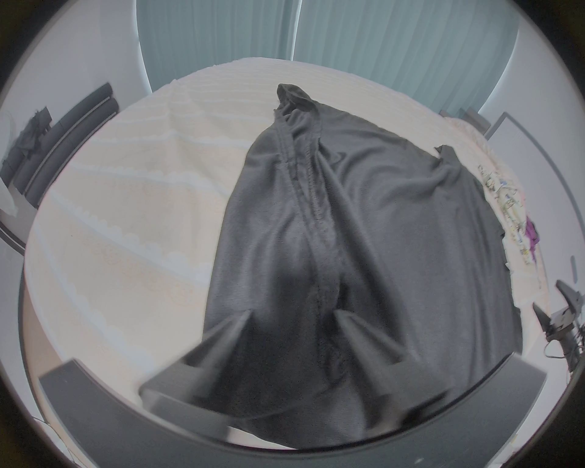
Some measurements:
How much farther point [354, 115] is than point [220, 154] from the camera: 0.09 m.
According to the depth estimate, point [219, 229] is 0.12 m from the camera.
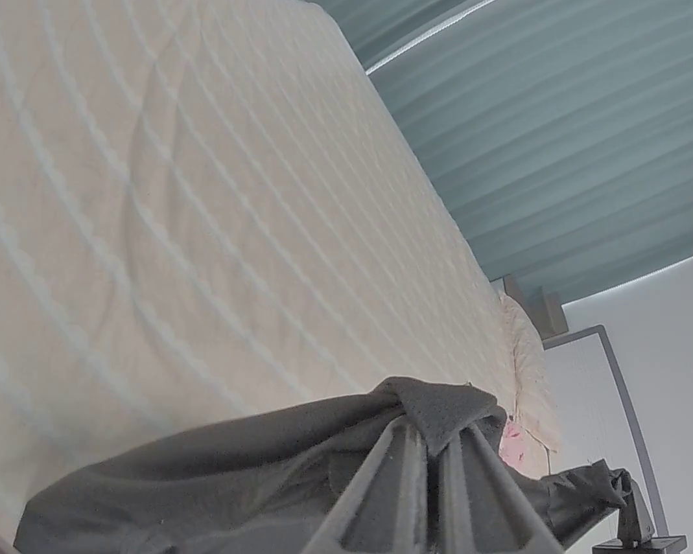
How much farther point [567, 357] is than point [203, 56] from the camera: 0.99 m.
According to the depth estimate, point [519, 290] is 1.91 m from the camera.
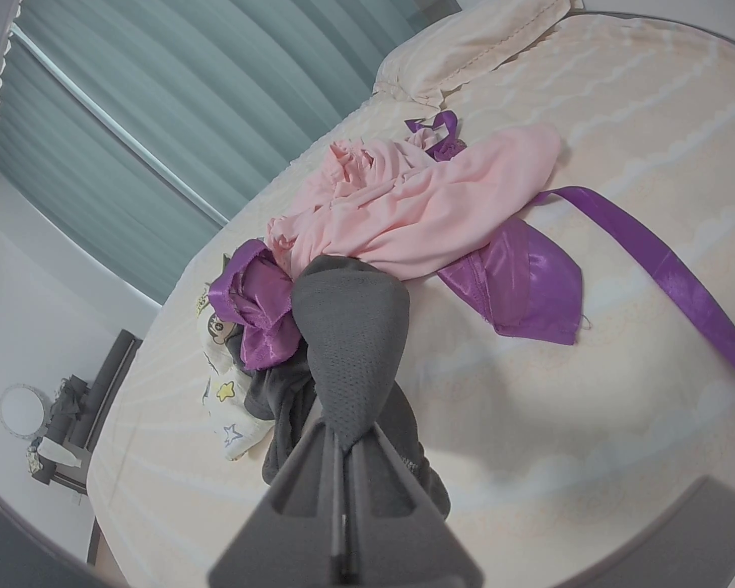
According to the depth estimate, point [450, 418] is 0.14 m from the camera.
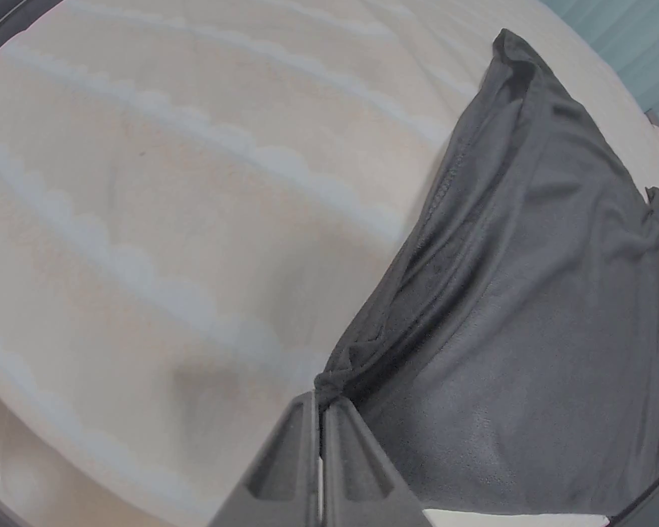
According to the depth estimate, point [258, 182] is 0.11 m from the camera.
